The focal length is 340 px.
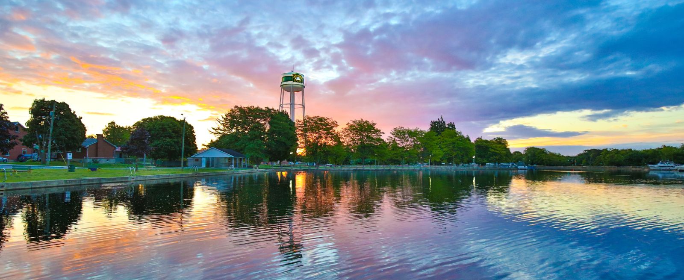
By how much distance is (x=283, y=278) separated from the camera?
283 inches

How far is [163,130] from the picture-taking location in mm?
64938

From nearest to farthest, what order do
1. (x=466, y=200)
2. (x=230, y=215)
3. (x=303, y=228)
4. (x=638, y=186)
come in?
1. (x=303, y=228)
2. (x=230, y=215)
3. (x=466, y=200)
4. (x=638, y=186)

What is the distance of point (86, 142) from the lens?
68062mm

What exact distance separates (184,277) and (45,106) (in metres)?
62.0

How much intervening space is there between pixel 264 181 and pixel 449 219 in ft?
83.4

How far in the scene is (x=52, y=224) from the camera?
39.3ft

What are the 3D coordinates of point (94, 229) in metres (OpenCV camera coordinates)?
(-8.39, 3.05, 11.38)

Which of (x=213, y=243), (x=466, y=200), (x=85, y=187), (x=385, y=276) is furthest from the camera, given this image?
(x=85, y=187)

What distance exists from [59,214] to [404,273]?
47.7 feet

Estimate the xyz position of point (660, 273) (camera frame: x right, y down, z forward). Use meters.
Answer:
(7.72, 3.24, 8.12)

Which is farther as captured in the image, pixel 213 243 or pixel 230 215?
pixel 230 215

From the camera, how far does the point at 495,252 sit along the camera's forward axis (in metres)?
9.40

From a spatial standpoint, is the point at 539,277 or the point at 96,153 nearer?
the point at 539,277

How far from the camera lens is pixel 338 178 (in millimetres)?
44375

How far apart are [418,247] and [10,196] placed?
23.1 m

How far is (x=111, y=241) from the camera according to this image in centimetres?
998

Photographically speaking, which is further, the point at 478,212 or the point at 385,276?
the point at 478,212

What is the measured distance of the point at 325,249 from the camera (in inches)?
372

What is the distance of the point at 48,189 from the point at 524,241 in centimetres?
2890

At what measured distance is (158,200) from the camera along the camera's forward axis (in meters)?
18.9

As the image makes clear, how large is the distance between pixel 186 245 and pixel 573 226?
14.0 metres

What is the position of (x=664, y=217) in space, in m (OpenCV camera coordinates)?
(14.77, 3.56, 15.37)
